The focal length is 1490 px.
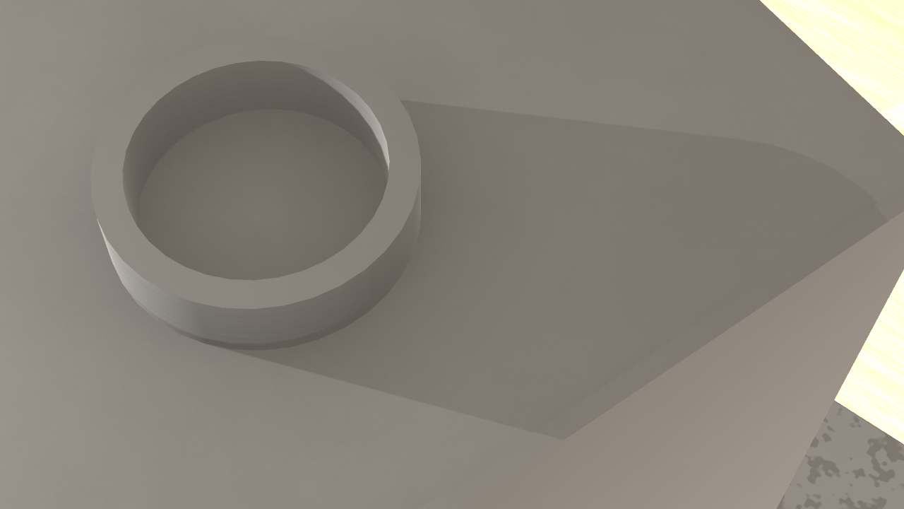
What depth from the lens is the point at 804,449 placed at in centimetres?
62.4

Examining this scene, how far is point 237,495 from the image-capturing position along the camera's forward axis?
1.309 feet

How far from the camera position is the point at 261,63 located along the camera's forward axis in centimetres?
44.6

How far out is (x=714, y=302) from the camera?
1.416ft

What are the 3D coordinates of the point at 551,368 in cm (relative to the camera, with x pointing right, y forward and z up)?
(2.8, 42.0, -3.2)

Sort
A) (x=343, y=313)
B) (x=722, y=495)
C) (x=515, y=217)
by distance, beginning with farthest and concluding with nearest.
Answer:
(x=722, y=495)
(x=515, y=217)
(x=343, y=313)

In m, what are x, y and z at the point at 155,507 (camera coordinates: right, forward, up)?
(-0.079, 0.397, -0.067)

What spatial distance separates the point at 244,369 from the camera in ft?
1.373

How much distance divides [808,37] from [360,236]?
1413 millimetres

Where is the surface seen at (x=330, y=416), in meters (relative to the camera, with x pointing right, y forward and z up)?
(-0.033, 0.411, -0.045)

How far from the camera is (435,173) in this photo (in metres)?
0.454

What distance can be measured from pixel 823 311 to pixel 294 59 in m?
0.186

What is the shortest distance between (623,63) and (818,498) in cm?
35.1

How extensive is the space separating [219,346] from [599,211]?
0.120m

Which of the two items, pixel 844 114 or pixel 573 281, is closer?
pixel 573 281

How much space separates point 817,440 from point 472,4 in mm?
374

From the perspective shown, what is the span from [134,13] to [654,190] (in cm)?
17.8

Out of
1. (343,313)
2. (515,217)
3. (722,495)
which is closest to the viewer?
(343,313)

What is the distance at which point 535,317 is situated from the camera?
1.406ft

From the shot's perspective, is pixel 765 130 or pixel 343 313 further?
pixel 765 130

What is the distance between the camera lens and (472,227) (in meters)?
0.444

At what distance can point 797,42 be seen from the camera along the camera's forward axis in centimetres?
48.2

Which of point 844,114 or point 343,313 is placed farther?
point 844,114
